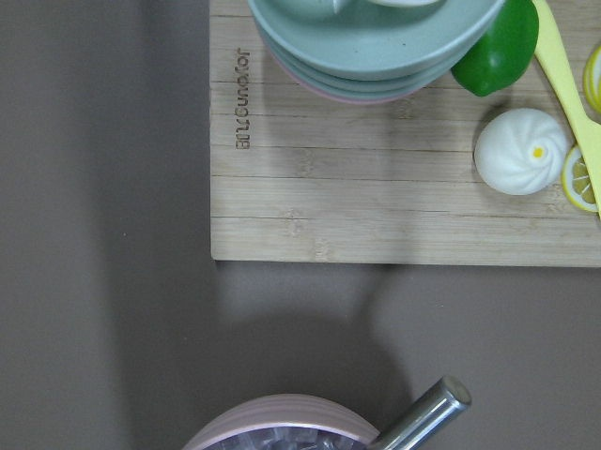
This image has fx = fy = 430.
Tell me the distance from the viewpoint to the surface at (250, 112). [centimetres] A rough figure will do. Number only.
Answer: 31
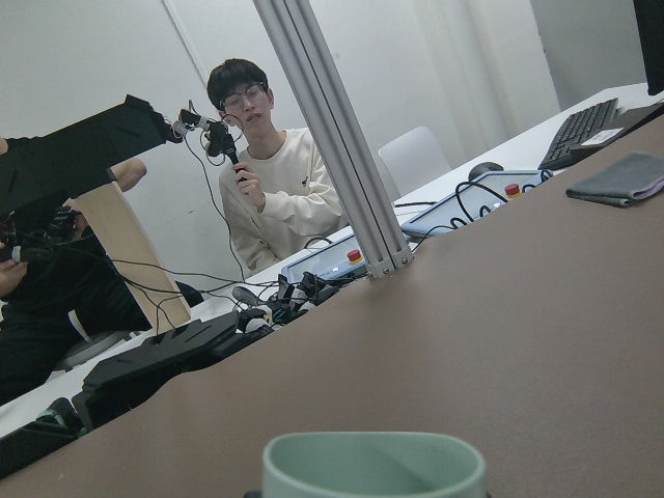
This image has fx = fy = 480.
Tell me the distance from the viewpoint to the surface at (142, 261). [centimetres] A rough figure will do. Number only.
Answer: 121
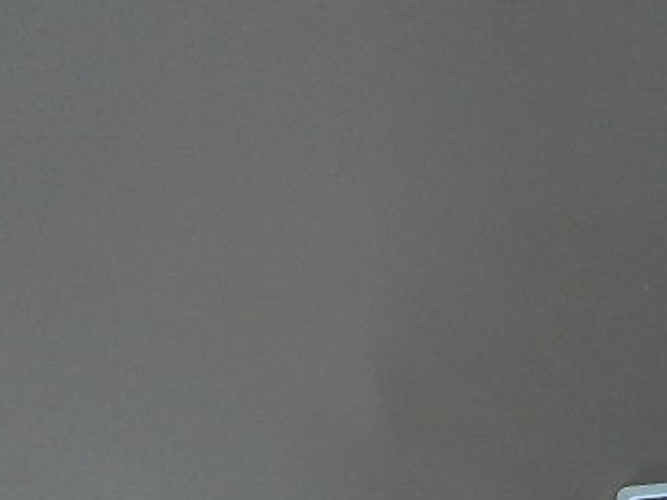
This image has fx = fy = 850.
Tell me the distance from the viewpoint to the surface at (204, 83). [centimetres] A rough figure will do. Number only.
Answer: 40
